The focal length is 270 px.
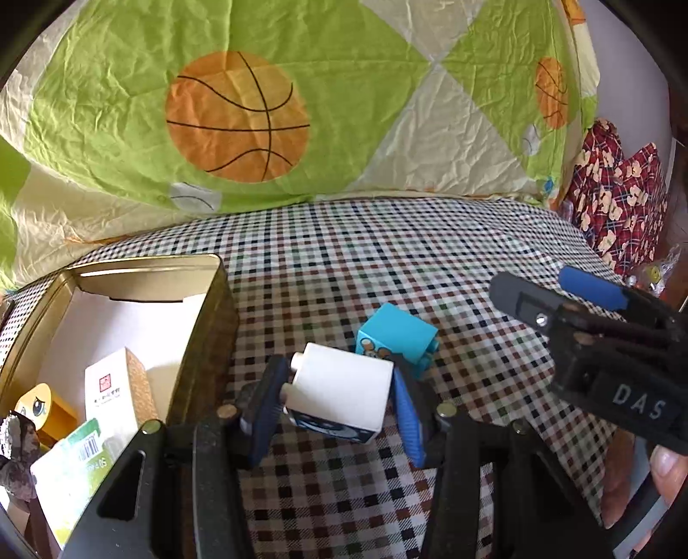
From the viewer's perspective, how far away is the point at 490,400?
0.140 metres

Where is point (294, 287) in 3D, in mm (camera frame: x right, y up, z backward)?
(-34, 5, -216)

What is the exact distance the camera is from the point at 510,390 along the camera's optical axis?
0.473ft

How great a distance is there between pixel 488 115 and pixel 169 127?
1.388ft

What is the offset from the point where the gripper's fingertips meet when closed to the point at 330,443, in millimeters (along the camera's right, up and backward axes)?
(-3, -45, 6)

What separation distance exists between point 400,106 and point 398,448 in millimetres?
339

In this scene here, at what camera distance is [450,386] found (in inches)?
5.91

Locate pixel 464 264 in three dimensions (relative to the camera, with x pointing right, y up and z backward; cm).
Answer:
(13.3, 3.0, -25.0)

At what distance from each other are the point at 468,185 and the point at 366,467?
41.0 cm

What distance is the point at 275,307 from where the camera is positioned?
19.9 cm

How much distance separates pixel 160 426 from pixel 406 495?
117mm

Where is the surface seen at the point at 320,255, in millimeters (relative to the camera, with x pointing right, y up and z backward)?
(-15, 37, -250)

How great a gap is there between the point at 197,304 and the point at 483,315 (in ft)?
0.751

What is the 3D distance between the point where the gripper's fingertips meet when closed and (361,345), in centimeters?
2.4

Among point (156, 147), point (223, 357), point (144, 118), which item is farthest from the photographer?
point (156, 147)

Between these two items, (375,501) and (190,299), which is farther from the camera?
(190,299)

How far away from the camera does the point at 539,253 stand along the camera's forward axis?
0.274 metres

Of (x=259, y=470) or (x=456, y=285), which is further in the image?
(x=456, y=285)

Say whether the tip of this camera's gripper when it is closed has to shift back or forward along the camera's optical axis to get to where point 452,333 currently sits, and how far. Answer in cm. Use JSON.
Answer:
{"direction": "forward", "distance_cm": 5.3}

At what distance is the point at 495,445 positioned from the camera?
61 mm

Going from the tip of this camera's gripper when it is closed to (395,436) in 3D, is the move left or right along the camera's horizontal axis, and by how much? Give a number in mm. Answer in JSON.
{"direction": "right", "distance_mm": 33}

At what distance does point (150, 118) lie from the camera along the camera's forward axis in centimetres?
17.3

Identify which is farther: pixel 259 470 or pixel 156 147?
pixel 156 147

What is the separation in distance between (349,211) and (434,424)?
0.953ft

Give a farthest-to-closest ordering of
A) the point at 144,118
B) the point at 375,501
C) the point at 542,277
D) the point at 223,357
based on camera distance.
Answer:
the point at 542,277
the point at 144,118
the point at 223,357
the point at 375,501

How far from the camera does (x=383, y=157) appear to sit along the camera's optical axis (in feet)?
0.975

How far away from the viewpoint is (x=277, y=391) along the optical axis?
9.5 centimetres
